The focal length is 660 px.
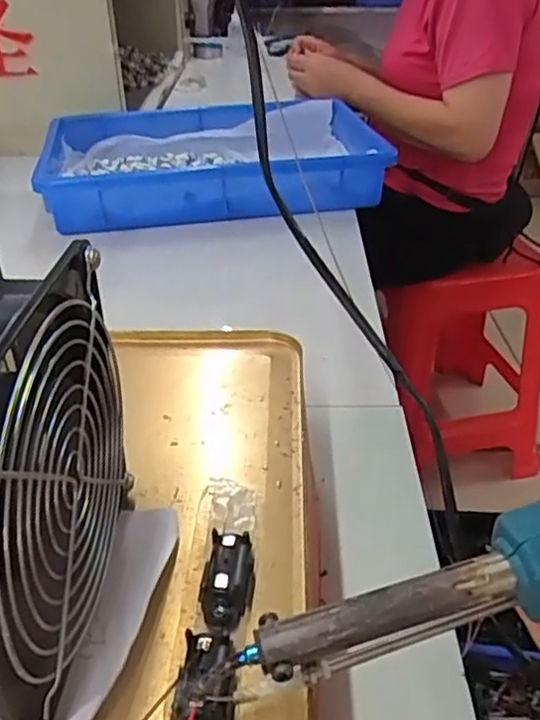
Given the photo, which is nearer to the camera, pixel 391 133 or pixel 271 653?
pixel 271 653

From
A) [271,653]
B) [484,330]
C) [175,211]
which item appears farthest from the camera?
[484,330]

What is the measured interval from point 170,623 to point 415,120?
3.024 feet

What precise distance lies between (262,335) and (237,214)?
0.321 metres

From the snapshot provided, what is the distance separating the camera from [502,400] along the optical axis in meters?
1.635

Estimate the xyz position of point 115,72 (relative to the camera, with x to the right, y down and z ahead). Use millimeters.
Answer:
(-188, -350, 789)

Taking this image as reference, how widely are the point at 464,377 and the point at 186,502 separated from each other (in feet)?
4.903

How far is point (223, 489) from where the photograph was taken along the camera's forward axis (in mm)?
289

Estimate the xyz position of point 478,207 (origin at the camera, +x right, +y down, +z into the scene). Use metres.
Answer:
(0.354, -0.258, 1.105)

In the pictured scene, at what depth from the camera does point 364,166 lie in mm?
659

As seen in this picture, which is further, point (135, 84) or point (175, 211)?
point (135, 84)

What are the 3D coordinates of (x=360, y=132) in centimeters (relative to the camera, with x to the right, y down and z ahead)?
(10.7, -26.7, 76.1)

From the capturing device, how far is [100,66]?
78.7 centimetres

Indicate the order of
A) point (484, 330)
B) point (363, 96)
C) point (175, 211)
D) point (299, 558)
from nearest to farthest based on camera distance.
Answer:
point (299, 558)
point (175, 211)
point (363, 96)
point (484, 330)

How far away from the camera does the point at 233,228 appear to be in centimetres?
66.3

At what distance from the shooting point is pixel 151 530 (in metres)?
0.273

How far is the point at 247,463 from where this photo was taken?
0.992ft

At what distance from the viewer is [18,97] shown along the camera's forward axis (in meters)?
0.823

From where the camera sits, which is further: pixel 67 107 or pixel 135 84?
pixel 135 84

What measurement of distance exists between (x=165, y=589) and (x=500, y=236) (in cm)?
106.7

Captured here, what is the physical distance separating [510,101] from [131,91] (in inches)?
24.23

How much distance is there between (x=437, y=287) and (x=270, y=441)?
946mm

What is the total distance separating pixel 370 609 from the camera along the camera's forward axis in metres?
0.199
